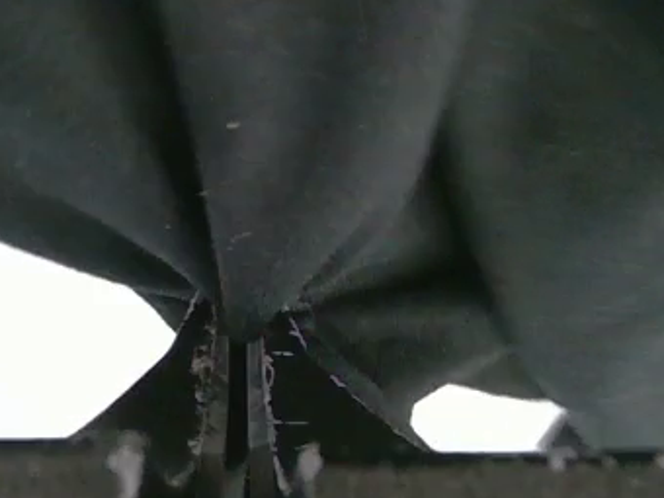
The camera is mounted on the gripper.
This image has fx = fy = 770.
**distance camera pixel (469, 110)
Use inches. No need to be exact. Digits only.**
5

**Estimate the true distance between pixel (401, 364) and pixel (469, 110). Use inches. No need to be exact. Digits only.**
2

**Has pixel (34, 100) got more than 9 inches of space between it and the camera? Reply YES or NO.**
NO

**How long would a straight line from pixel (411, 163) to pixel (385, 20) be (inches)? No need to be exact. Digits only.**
1

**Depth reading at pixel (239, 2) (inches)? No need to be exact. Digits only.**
4

